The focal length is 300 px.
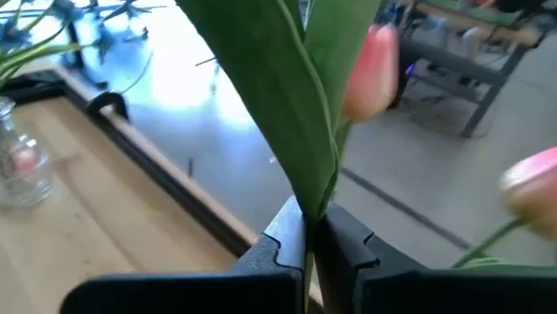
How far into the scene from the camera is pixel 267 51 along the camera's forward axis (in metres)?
0.069

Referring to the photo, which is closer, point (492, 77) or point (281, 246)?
point (281, 246)

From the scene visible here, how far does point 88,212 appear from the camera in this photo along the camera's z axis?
1.349 feet

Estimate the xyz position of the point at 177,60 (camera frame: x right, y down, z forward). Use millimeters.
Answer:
(-952, -913, 2877)

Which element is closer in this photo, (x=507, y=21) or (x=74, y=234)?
(x=74, y=234)

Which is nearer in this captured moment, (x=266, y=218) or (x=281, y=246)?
(x=281, y=246)

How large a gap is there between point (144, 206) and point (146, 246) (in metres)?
0.068

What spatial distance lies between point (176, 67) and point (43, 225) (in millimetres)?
2607

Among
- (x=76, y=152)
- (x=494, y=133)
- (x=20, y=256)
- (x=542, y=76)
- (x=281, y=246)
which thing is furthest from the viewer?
(x=542, y=76)

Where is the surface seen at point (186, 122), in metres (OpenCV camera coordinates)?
(-0.642, -0.237, 2.122)

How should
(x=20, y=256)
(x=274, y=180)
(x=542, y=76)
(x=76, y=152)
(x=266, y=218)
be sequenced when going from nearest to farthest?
(x=20, y=256)
(x=76, y=152)
(x=266, y=218)
(x=274, y=180)
(x=542, y=76)

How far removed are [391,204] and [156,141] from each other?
1.509 metres

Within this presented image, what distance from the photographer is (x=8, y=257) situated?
34.8 centimetres

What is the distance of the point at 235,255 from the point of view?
1.317ft

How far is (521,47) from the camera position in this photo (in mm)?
2261

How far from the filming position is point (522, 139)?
2.767 metres

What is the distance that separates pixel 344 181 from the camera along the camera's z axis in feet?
6.335

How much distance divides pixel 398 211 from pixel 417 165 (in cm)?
55.3

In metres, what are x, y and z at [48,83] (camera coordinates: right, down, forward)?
(-0.453, -0.145, 0.602)

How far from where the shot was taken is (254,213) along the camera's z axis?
160.6 cm

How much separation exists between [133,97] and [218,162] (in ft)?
3.034

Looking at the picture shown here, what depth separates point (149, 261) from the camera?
0.375 meters

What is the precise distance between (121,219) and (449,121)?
302.6cm
